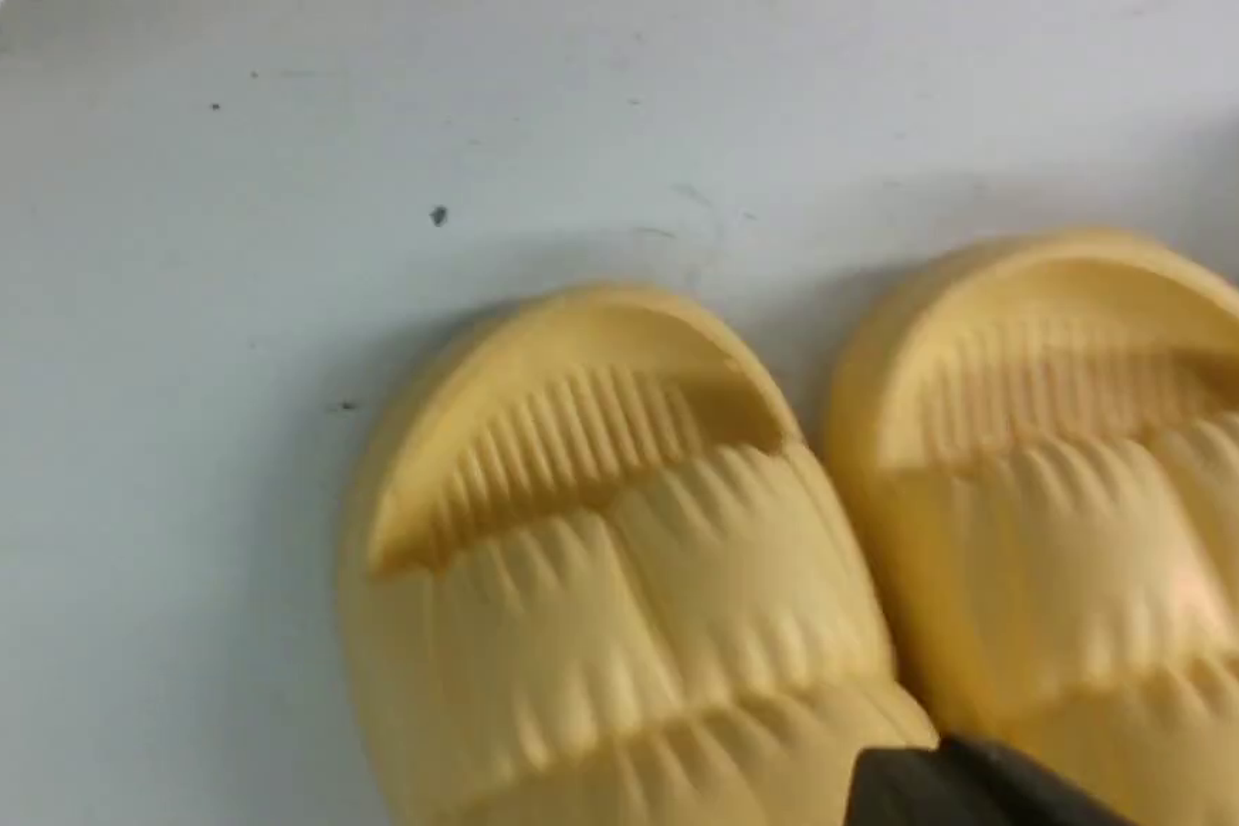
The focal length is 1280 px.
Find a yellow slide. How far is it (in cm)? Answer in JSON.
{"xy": [628, 693], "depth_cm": 22.7}
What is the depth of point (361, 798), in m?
0.277
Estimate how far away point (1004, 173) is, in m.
0.286
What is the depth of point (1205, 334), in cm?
26.1
